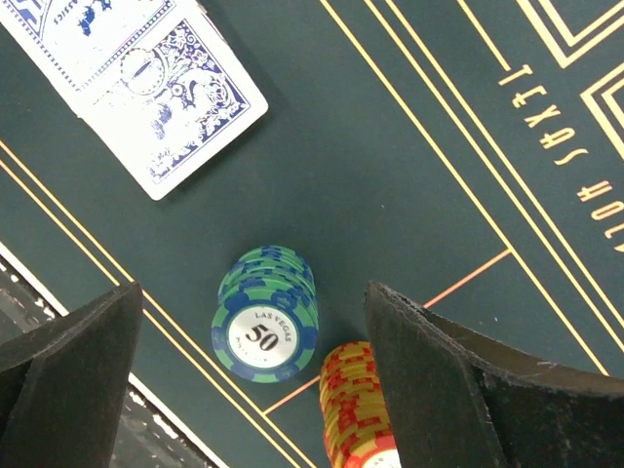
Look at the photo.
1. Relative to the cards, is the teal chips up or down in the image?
down
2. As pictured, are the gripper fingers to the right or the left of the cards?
right
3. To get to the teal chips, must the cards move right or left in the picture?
right
